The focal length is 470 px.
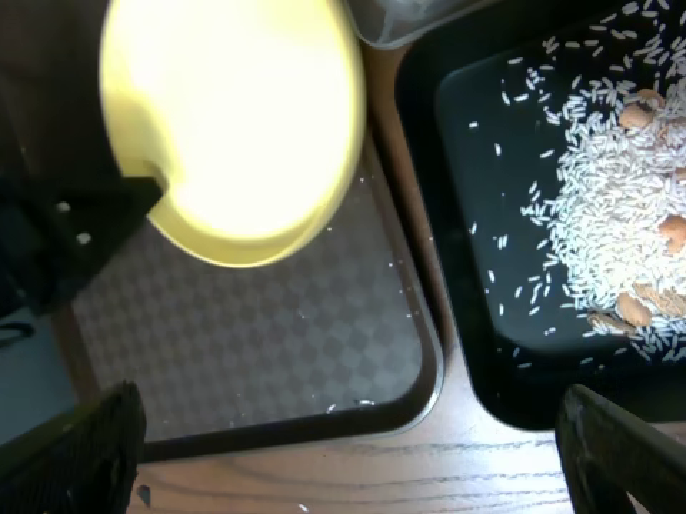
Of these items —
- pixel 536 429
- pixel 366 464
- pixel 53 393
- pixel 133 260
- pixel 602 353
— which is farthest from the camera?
pixel 53 393

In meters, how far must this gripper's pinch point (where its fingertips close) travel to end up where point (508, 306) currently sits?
0.172

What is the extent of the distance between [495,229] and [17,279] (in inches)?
9.80

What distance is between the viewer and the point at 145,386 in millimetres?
353

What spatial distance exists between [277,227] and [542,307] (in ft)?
0.505

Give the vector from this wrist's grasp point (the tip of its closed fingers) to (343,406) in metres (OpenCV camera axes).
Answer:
(0.000, 0.059, 0.196)

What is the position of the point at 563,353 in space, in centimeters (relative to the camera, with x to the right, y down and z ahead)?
(11.3, 4.9, 23.7)

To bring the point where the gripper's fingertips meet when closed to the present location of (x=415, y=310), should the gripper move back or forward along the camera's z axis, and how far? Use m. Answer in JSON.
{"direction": "forward", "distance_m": 0.168}

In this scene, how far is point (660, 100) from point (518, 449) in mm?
189

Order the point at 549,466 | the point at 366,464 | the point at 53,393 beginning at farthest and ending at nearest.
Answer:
the point at 53,393 > the point at 366,464 > the point at 549,466

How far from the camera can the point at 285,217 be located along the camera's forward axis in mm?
276

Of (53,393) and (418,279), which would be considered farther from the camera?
(53,393)

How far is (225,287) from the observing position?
0.312 m

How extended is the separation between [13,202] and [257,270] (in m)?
0.136

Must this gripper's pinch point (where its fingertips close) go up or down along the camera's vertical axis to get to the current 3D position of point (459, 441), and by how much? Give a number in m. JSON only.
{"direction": "down", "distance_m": 0.073}

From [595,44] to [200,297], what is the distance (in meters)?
0.272

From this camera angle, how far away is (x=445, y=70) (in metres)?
0.232

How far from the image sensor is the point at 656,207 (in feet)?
0.691

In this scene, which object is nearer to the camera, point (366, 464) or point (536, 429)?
point (536, 429)

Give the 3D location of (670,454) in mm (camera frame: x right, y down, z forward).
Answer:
(49, 30, 69)

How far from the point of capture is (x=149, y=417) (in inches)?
14.06

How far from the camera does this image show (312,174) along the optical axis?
26.0 centimetres

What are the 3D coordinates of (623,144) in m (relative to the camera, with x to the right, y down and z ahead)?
(0.130, -0.052, 0.213)

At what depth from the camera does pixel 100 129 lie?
1.095 feet

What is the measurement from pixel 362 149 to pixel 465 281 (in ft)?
0.306

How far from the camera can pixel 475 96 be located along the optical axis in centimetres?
23.5

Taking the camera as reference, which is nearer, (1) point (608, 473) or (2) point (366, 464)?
(1) point (608, 473)
